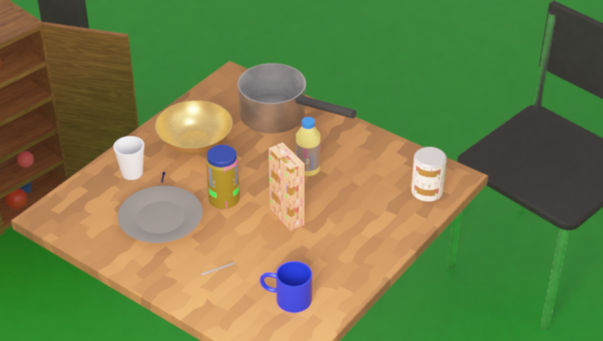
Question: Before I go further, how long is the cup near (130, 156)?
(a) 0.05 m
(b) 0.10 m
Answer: (b)

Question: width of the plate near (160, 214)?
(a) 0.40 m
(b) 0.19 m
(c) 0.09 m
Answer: (b)

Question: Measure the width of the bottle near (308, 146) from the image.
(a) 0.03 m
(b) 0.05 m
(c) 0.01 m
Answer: (b)

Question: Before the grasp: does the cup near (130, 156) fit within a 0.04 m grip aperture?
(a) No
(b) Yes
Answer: (a)

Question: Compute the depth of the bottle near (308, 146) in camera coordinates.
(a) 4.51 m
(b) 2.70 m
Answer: (b)

